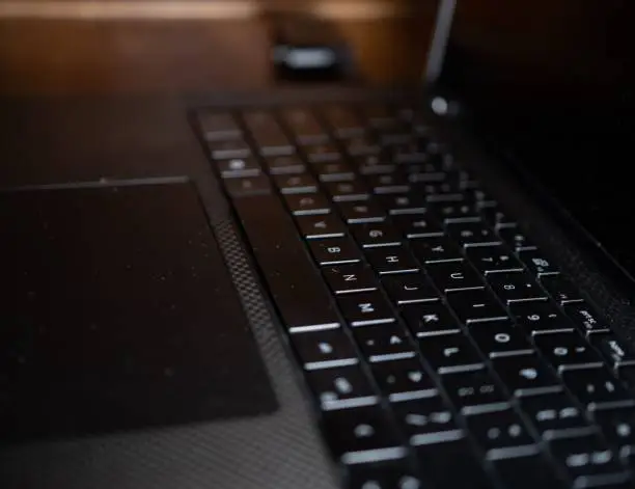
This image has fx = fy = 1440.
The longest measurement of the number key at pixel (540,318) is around 1.6 cm.
